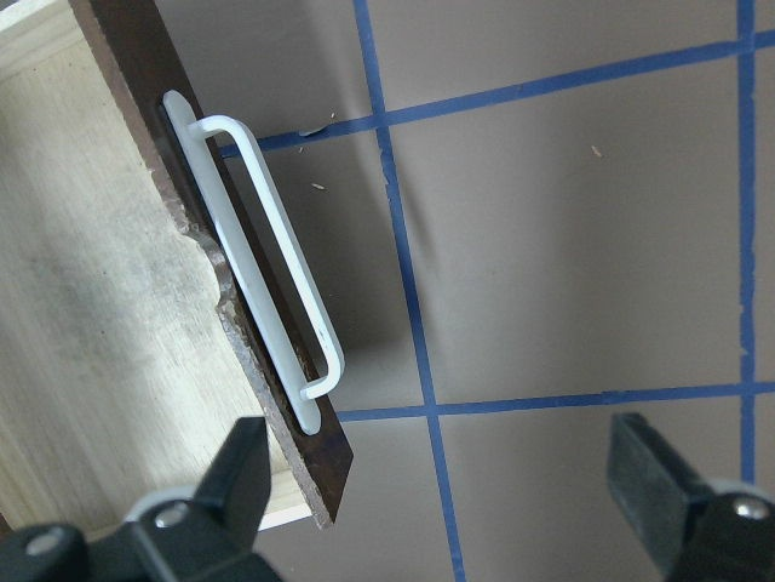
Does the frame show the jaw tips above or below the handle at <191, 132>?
below
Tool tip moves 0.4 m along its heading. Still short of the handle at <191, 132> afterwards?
nope
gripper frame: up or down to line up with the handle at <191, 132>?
up
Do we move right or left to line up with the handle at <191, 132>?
left
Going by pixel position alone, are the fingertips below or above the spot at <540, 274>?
below
